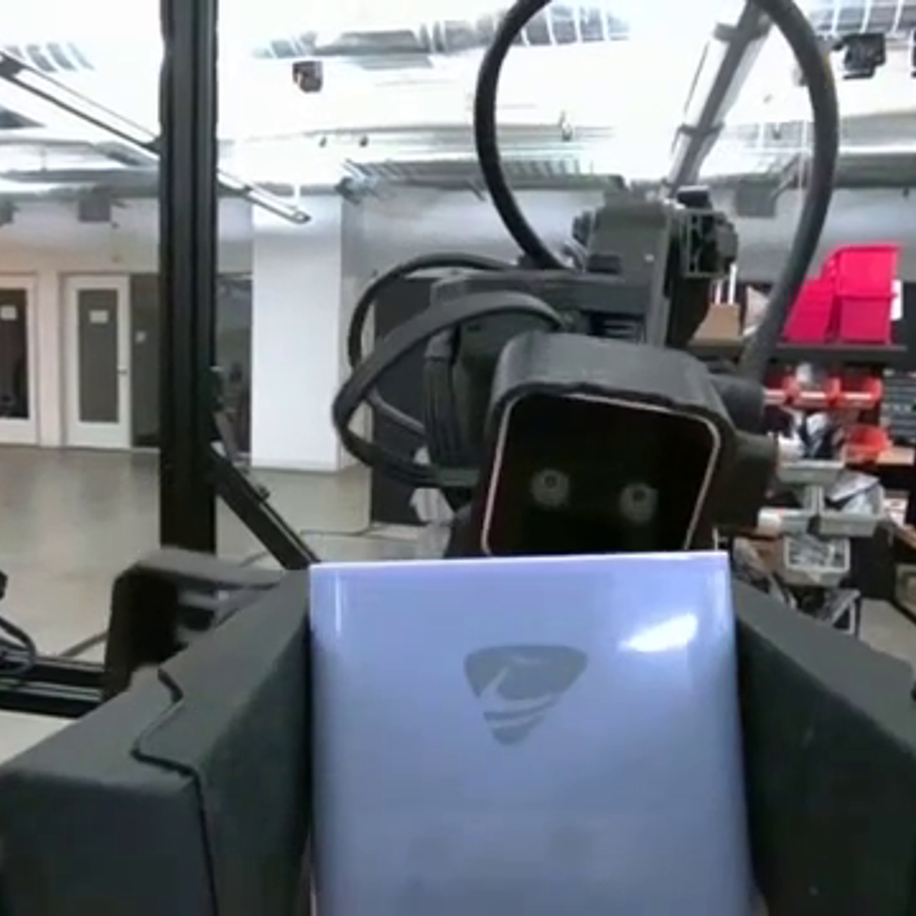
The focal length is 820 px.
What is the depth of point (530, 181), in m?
5.25
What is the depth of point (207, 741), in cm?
6.2
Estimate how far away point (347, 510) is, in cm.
489.3
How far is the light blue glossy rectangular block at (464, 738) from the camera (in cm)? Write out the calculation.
True size ≈ 4.2 cm
Edges: (316, 742), (738, 733)
Size in the image = √((738 - 316)² + (742 - 733)²) = 422 px
Depth = focal length · true size / size in the image = 820 · 4.2 / 422 = 8.2 cm
